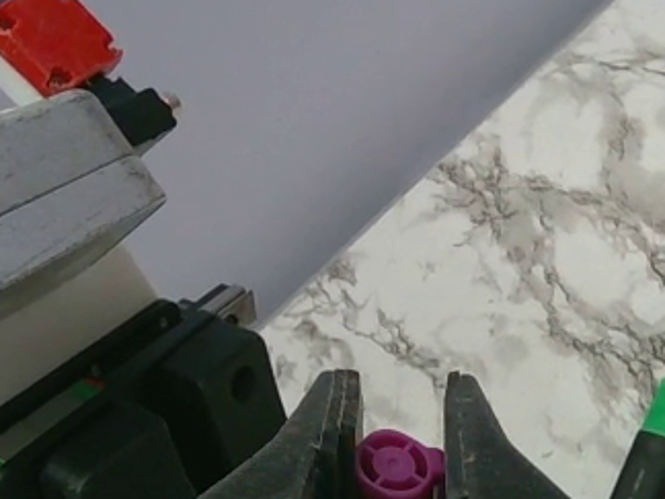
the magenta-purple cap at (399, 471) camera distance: 0.116 metres
